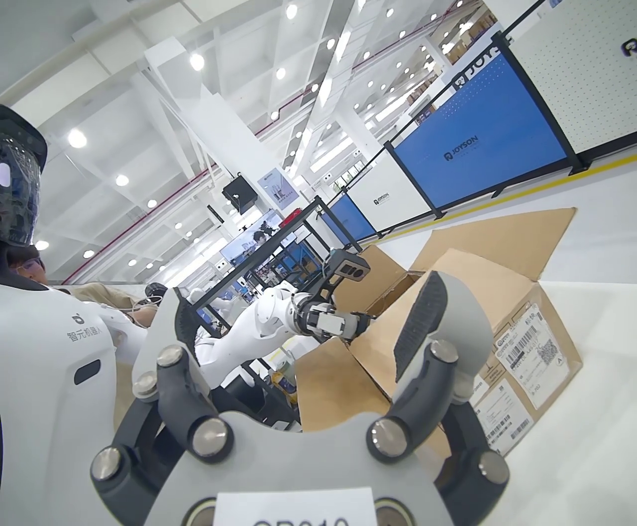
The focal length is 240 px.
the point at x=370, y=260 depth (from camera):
2.0 ft
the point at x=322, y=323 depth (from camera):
1.2 ft
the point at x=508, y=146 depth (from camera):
6.4 ft
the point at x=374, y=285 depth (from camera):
2.0 ft
